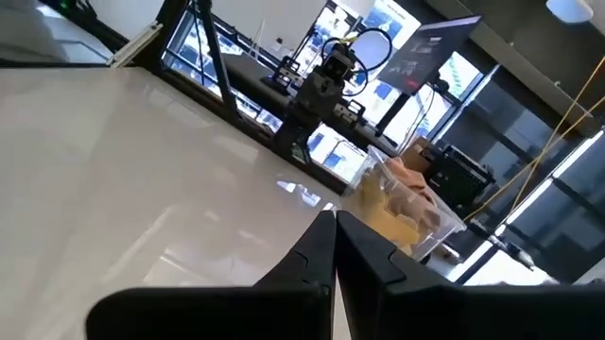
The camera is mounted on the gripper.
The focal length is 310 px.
Estimate the true distance between the spot at (87, 103) and the spot at (277, 93).
(a) 126 cm
(b) 68 cm
(c) 230 cm
Answer:
(b)
Which would the camera see as farther away: the spot at (161, 243) or the spot at (500, 202)?
(a) the spot at (500, 202)
(b) the spot at (161, 243)
Answer:
(a)
Report the depth value at the spot at (277, 93).
(a) 53 cm
(b) 107 cm
Answer:
(b)
Guess how far the spot at (589, 190) is from the lens.
(a) 688 cm
(b) 1368 cm
(c) 345 cm
Answer:
(c)
Which is farther away in this picture, the spot at (221, 149) or the spot at (87, 103)?
(a) the spot at (221, 149)
(b) the spot at (87, 103)
Answer:
(a)
